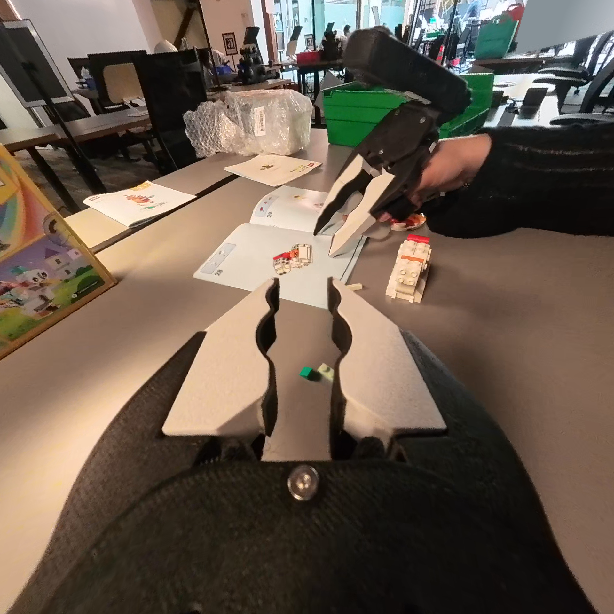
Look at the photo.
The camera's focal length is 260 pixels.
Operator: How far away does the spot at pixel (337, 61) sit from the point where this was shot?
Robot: Roughly 355.2 cm.
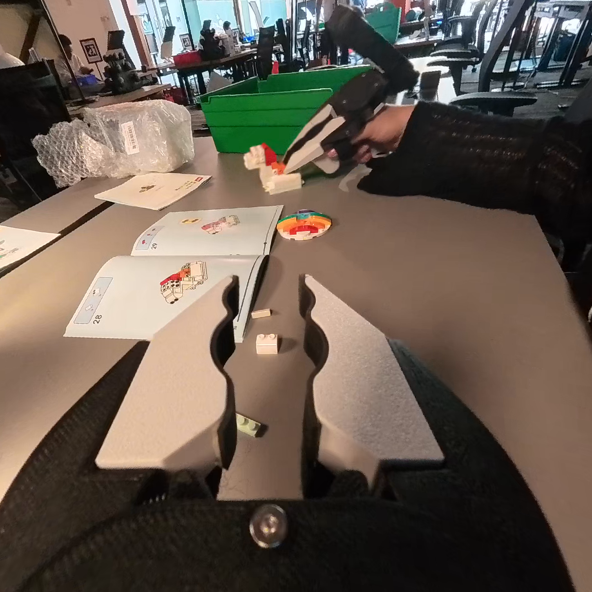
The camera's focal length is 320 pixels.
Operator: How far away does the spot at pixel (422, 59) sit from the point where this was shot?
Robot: Roughly 226.0 cm.
